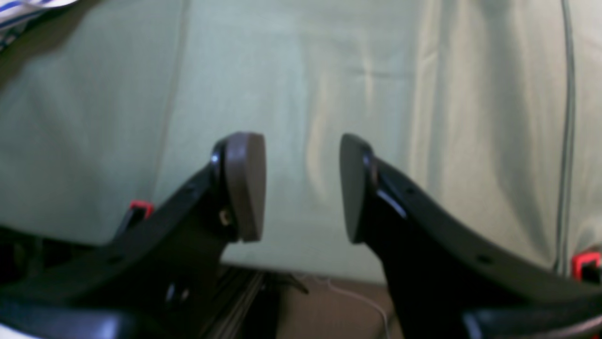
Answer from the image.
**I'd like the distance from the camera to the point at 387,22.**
24.4 centimetres

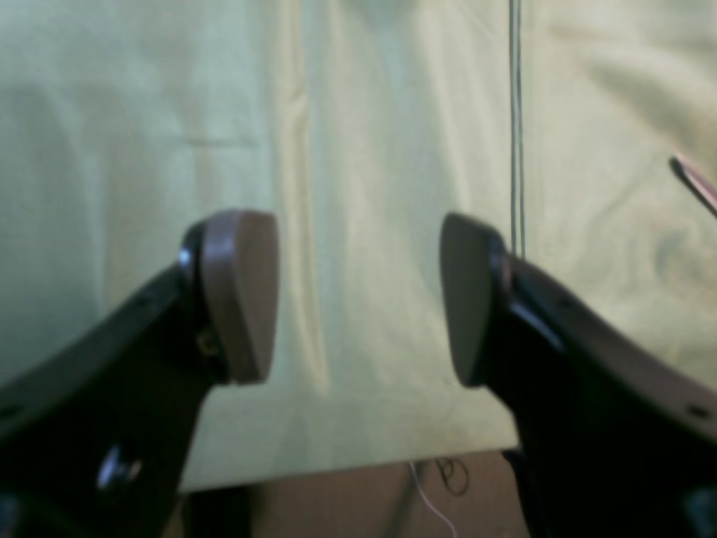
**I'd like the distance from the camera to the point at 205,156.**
22.4 centimetres

